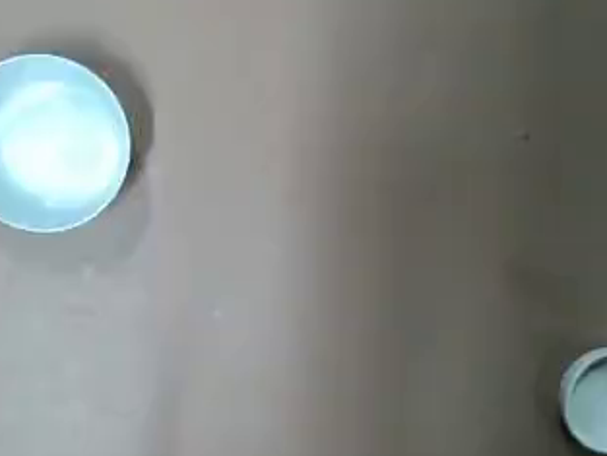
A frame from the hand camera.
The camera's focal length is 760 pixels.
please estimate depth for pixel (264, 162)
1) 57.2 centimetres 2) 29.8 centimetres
1

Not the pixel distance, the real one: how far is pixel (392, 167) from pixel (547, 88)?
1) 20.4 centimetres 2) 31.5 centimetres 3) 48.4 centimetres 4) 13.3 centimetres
4

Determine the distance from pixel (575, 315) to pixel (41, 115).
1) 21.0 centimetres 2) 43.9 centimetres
2

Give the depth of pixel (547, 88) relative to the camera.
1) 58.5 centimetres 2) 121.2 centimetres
1

